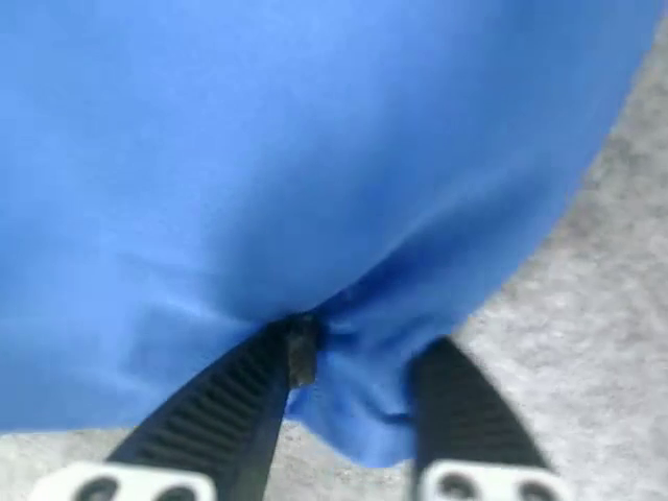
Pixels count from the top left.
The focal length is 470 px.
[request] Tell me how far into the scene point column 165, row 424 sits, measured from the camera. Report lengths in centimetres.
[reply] 8.5 centimetres.
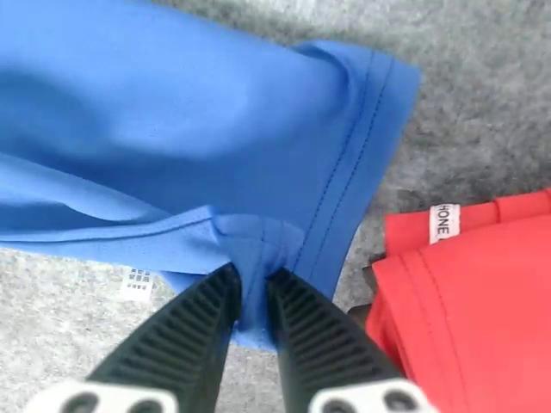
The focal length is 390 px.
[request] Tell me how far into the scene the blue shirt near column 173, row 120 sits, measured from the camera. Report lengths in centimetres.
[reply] 14.7 centimetres.
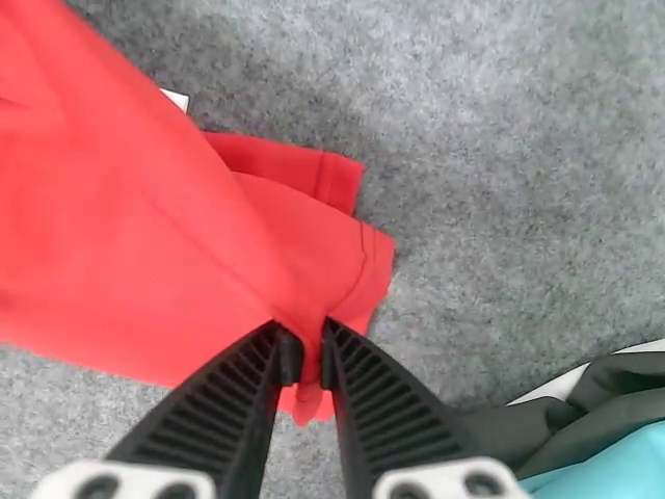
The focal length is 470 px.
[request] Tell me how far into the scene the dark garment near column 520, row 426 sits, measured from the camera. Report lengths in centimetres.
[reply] 20.8 centimetres.
